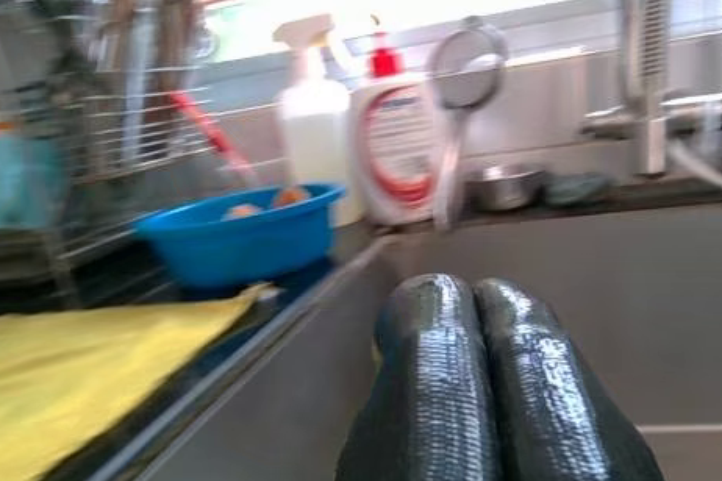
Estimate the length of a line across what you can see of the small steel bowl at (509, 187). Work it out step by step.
True size ≈ 6.8 cm
Edges: (468, 191), (543, 184)
Size in the image = √((543 − 468)² + (191 − 184)²) = 75 px
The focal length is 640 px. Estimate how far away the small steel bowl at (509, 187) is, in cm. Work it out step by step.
Distance from the camera = focal length × true size / size in the image = 640 × 6.8 / 75 = 58.0 cm
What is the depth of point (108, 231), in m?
0.61
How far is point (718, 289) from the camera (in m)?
0.55
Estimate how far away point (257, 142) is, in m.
0.68
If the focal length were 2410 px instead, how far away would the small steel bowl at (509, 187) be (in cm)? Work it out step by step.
Distance from the camera = focal length × true size / size in the image = 2410 × 6.8 / 75 = 218.5 cm
